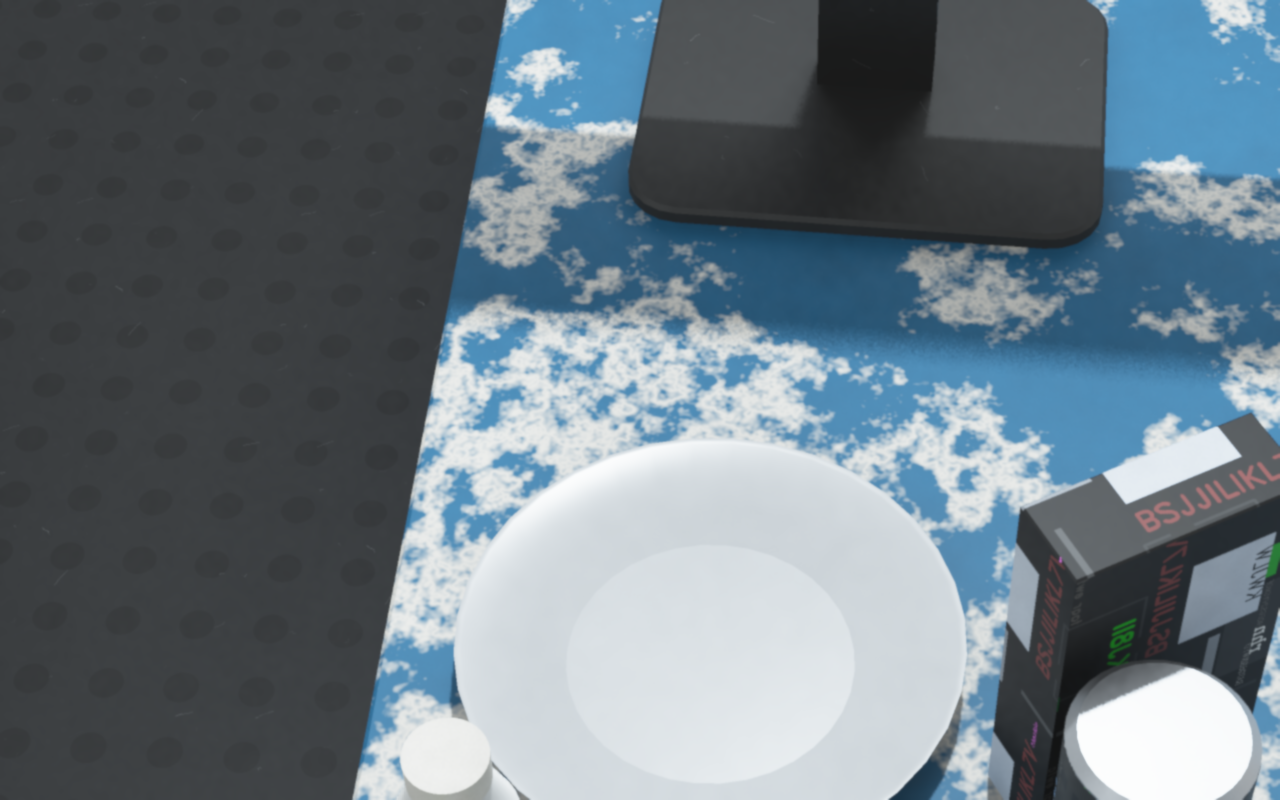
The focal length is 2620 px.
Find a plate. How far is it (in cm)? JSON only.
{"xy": [710, 632], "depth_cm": 105.8}
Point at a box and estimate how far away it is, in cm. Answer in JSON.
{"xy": [1138, 587], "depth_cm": 88.4}
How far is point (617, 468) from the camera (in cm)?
109.5
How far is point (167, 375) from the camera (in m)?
2.014
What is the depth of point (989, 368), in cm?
114.9
